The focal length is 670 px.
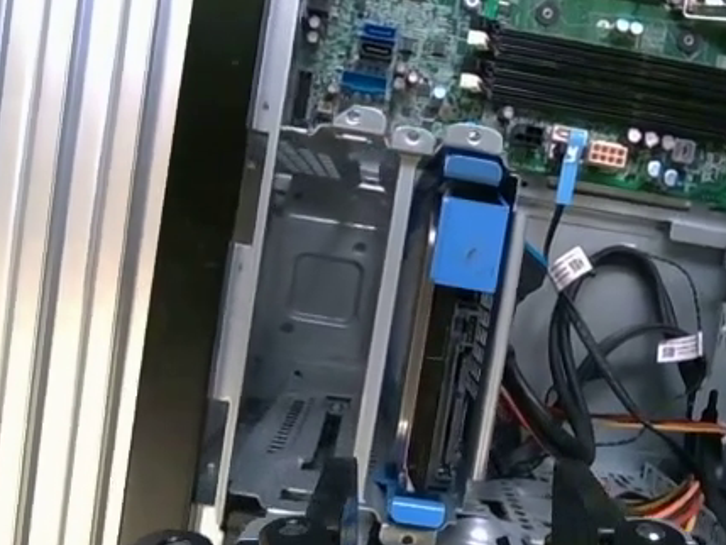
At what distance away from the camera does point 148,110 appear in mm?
364

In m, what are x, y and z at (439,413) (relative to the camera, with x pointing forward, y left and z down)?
(0.208, -0.024, 0.044)

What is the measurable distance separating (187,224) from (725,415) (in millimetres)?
261

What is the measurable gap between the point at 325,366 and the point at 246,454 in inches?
4.83

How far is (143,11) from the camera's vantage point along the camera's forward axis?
0.36 meters

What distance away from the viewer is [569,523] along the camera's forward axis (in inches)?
5.18

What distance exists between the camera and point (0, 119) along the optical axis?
36.5 cm

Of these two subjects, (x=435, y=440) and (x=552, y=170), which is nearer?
(x=435, y=440)

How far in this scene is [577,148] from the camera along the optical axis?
32.0 centimetres

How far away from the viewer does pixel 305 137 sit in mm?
213

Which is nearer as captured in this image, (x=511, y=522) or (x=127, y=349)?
(x=511, y=522)

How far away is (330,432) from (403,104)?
0.547 ft

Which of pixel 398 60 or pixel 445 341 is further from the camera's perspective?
pixel 398 60

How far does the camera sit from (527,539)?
24.6 cm

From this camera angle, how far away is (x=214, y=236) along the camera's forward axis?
0.615ft

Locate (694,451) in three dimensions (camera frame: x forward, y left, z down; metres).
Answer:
(0.312, -0.162, 0.087)

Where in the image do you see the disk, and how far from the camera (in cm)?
(451, 373), 20.7 cm

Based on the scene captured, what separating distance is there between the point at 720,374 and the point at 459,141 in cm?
19.4
